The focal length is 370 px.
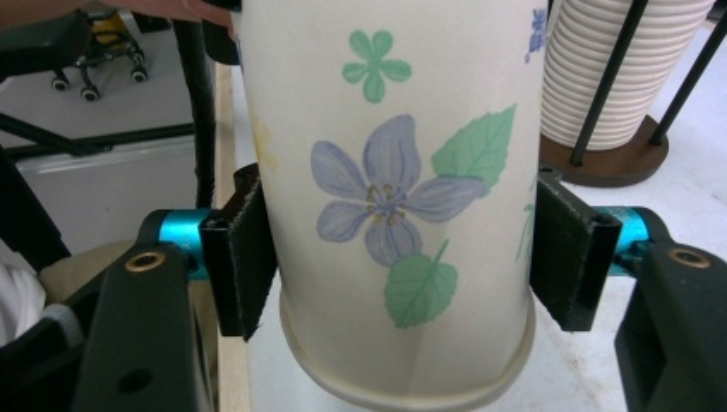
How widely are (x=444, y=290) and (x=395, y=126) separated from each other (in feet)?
0.11

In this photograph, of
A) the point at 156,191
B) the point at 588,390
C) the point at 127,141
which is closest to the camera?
the point at 588,390

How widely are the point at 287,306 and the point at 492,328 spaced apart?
49 mm

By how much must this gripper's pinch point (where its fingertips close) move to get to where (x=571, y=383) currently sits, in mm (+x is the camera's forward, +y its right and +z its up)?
(50, 83, -71)

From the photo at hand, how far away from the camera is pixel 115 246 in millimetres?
343

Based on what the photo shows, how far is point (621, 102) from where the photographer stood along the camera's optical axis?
226 mm

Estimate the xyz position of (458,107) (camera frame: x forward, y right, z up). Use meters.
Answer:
(0.061, 0.016, 0.016)

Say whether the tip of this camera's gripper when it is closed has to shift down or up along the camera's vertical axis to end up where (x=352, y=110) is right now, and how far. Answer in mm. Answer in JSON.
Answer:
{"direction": "up", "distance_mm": 22}

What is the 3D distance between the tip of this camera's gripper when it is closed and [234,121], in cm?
24.8

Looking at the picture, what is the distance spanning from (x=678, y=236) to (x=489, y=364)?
20.3cm

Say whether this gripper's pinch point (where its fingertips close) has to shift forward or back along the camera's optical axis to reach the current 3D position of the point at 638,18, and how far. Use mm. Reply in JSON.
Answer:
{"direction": "forward", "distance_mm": 70}

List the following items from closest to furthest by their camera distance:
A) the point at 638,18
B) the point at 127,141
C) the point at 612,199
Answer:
the point at 638,18 → the point at 612,199 → the point at 127,141

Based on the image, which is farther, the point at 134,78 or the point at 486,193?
the point at 134,78

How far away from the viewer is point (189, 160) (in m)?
1.22

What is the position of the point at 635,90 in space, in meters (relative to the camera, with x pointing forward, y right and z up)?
(0.220, 0.162, 0.069)

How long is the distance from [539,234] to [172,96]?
1.66m

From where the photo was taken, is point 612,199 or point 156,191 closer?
point 612,199

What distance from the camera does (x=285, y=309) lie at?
9.6cm

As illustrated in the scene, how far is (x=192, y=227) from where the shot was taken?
8.3 centimetres

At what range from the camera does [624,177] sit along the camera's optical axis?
0.780ft

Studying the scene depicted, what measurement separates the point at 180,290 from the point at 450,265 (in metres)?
0.05

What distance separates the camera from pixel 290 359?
0.573ft

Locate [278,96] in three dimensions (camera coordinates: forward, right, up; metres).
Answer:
(0.066, -0.015, 0.019)

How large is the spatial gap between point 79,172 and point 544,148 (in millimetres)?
1413

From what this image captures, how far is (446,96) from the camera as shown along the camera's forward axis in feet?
0.20

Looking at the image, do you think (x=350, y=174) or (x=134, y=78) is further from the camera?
(x=134, y=78)

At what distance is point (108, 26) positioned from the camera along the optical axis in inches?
63.56
